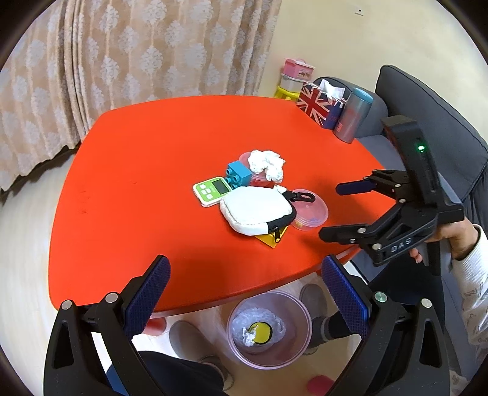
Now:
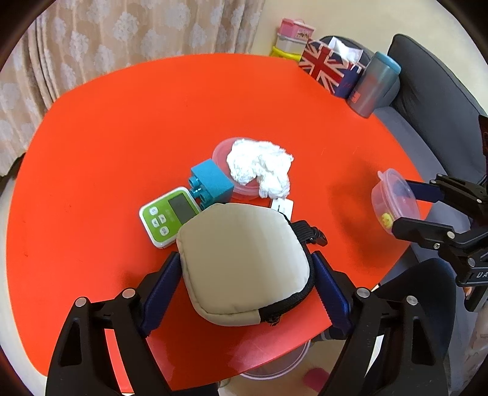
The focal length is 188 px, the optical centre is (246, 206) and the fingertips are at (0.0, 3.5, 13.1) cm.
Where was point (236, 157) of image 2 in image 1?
[252, 159]
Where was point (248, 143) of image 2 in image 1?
[259, 152]
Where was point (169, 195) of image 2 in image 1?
[212, 179]
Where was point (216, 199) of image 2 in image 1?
[243, 179]
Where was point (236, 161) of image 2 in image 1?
[253, 161]
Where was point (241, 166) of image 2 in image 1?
[256, 163]
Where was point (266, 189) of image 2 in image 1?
[269, 174]
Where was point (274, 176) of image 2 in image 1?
[273, 167]
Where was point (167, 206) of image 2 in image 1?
[211, 184]
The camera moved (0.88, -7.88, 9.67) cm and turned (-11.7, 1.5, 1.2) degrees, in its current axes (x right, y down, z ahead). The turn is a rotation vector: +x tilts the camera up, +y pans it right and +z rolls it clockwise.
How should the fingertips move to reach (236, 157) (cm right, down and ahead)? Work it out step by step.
Same point in image 1: (252, 159)
Lens distortion: small
Without the rotation = (252, 159) rotated by (11.7, -1.5, -1.2) degrees = (246, 115)
Disparity in y = 115 - 157 = -42 px
Pixels from centre = 115 - 206 = -91 px
Depth = (focal length × move down - pixels from centre × move ahead) / disparity = (188 × (-7.88) - (-91) × 9.67) / (-42) = (-1481.44 - (-879.97)) / (-42) = -601.47 / (-42) = 14.3 cm
Right of the camera ≈ -0.8 cm
Down from the camera ≈ -3.9 cm
From the fingertips = (right, down, depth) - fingertips = (-0.8, -3.9, 14.3) - (0.0, 3.5, 13.1) = (-0.8, -7.4, 1.2) cm
Between the fingers? no
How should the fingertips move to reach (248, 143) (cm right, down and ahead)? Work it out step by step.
Same point in image 1: (259, 152)
Lens distortion: small
Without the rotation = (259, 152) rotated by (11.7, -1.5, -1.2) degrees = (253, 107)
Disparity in y = 107 - 143 = -36 px
Pixels from centre = 107 - 206 = -99 px
Depth = (focal length × move down - pixels from centre × move ahead) / disparity = (188 × (-7.88) - (-99) × 9.67) / (-36) = (-1481.44 - (-957.33)) / (-36) = -524.11 / (-36) = 14.6 cm
Right of the camera = (x - centre x) × depth / focal length = (248 - 246) × 14.6 / 188 = 0.2 cm
Down from the camera = (y - centre y) × depth / focal length = (143 - 206) × 14.6 / 188 = -4.9 cm
From the fingertips = (right, down, depth) - fingertips = (0.2, -4.9, 14.6) - (0.0, 3.5, 13.1) = (0.2, -8.4, 1.5) cm
Between the fingers? no
